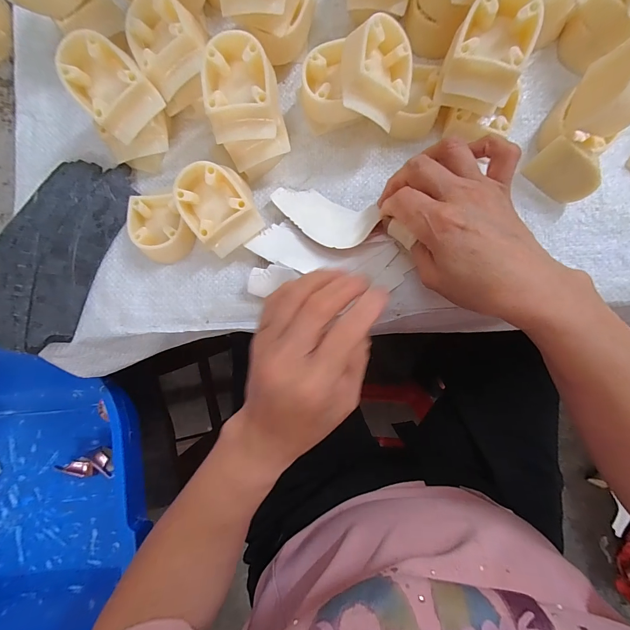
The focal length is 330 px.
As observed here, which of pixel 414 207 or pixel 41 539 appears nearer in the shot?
pixel 414 207

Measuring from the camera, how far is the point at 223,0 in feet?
0.751

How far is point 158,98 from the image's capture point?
0.242 metres

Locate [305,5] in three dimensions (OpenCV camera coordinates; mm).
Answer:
(-7, -231, 245)

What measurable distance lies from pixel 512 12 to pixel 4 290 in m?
0.413

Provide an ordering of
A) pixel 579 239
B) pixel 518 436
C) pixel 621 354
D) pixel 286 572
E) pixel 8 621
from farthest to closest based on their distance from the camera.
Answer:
pixel 8 621, pixel 518 436, pixel 286 572, pixel 579 239, pixel 621 354

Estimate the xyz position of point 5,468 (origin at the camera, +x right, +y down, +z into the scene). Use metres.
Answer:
(-0.497, 0.247, 0.527)

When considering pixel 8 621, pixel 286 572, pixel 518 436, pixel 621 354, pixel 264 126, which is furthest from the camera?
pixel 8 621

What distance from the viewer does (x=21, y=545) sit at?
1.716 feet

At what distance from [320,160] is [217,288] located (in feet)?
0.446

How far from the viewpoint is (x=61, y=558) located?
526 mm

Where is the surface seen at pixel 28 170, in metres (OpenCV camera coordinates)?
(-0.248, -0.125, 0.284)

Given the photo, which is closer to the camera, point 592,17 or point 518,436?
point 592,17

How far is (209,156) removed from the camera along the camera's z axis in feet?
0.913

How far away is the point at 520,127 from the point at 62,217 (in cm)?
37.5

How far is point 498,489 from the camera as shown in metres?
0.365

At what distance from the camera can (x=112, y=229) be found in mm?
272

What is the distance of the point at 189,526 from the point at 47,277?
0.723 feet

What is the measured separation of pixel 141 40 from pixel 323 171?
16.0 cm

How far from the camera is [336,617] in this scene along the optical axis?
7.26 inches

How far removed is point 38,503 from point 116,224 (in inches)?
21.04

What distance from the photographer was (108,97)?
23.6cm
